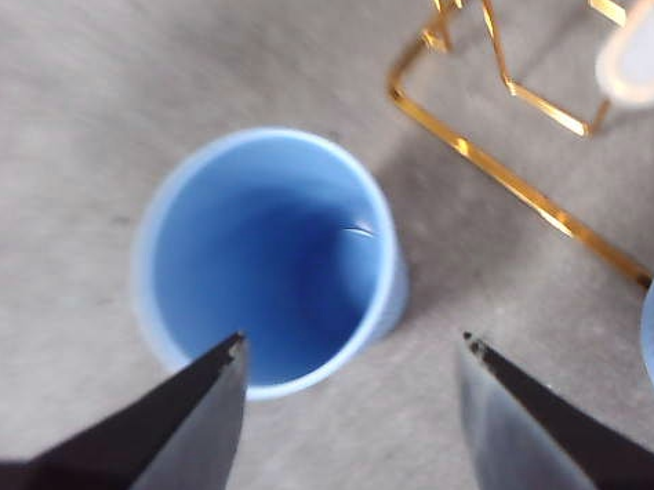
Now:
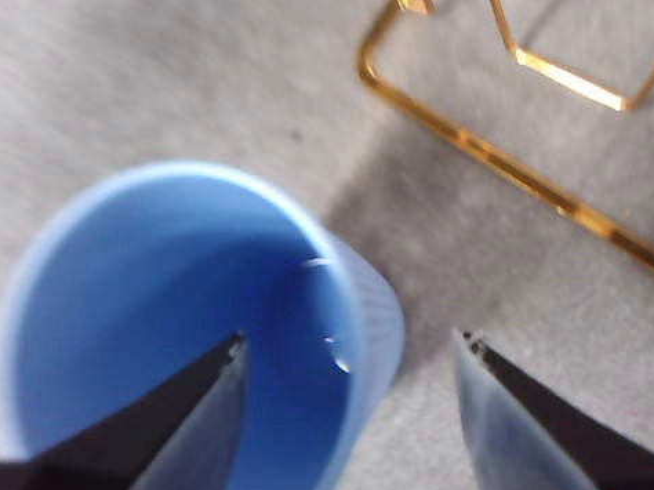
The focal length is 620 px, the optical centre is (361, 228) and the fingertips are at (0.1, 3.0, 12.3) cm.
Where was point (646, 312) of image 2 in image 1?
[591, 286]
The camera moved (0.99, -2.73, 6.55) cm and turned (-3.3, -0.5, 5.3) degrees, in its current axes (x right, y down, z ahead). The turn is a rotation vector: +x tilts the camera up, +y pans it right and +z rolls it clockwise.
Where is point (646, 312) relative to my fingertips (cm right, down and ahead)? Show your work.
Same point in image 1: (591, 286)
Lens distortion: small
Without the rotation = (591, 286) rotated by (3.3, 0.5, -5.3) degrees = (599, 229)
Disparity in y = 229 - 312 = -83 px
Pixels from centre = 229 - 228 = 1 px
Depth = (focal length · move down - pixels from centre · move ahead) / disparity = (620 · (-2.73) - 1 · 6.55) / (-83) = (-1692.6 - 6.55) / (-83) = -1699.15 / (-83) = 20.5 cm
Right of the camera = (x - centre x) · depth / focal length = (646 - 361) · 20.5 / 620 = 9.4 cm
Down from the camera = (y - centre y) · depth / focal length = (312 - 228) · 20.5 / 620 = 2.8 cm
Offset = (right, down, depth) - fingertips = (9.4, 2.8, 20.5) - (0.1, 3.0, 12.3) = (9.3, -0.2, 8.2) cm
Between the fingers? no
